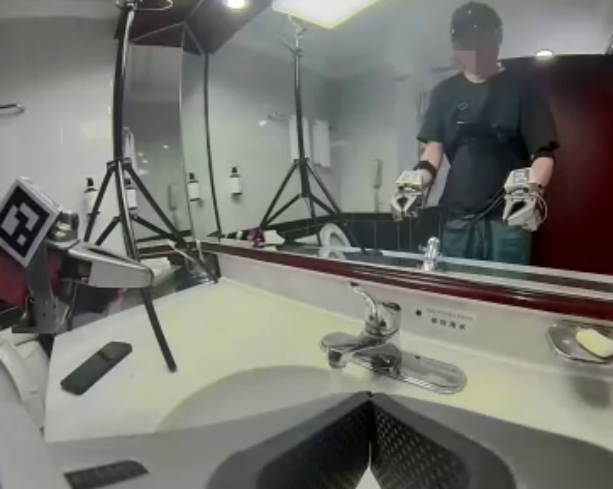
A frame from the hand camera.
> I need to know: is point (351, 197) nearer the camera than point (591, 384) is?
nope
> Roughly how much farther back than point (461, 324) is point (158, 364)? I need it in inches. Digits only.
4.1
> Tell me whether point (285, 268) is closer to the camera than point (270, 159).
yep
